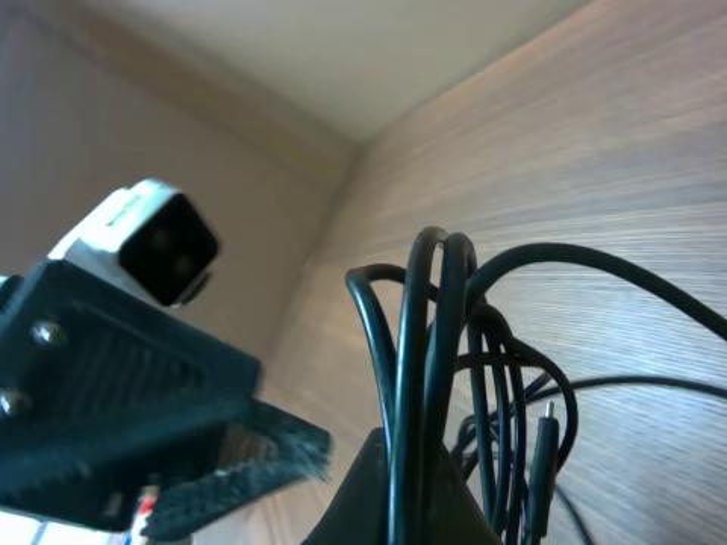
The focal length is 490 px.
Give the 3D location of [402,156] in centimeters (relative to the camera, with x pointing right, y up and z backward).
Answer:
(5.9, 17.3, -73.3)

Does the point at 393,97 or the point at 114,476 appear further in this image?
the point at 393,97

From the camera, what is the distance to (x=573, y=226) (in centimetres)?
32.9

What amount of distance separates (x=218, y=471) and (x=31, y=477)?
7.5cm

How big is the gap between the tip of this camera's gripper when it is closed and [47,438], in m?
0.10

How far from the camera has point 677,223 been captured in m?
0.25

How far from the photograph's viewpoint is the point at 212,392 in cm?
13.9

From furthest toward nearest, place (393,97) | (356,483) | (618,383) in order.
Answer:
1. (393,97)
2. (618,383)
3. (356,483)

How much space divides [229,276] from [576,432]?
793 mm

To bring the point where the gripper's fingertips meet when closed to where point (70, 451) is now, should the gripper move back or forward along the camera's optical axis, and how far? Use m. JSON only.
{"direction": "forward", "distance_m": 0.035}

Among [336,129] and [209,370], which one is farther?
[336,129]

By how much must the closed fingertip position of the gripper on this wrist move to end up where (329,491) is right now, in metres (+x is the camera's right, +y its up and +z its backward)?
(-0.041, -0.181, -0.392)

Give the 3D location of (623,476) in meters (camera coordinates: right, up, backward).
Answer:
(0.124, -0.098, -0.223)

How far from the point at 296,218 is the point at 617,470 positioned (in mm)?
820

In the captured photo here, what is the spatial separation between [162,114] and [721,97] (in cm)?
88.5

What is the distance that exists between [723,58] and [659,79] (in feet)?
0.14

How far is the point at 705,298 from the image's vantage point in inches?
8.77

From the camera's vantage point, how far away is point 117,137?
900mm

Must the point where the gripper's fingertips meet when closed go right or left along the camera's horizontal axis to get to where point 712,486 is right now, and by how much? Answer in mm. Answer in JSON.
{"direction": "right", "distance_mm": 134}

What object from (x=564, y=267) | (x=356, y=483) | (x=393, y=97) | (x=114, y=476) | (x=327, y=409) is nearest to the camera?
(x=356, y=483)

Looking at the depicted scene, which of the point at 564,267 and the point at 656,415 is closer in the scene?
the point at 656,415

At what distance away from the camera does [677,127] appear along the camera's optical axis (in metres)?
0.28

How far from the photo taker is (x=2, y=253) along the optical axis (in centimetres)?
86.3

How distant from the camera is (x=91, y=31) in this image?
0.89 m

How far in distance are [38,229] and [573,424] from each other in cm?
91.9

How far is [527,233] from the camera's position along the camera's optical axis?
14.68 inches

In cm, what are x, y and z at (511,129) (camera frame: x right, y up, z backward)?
(14.4, 14.0, -46.7)
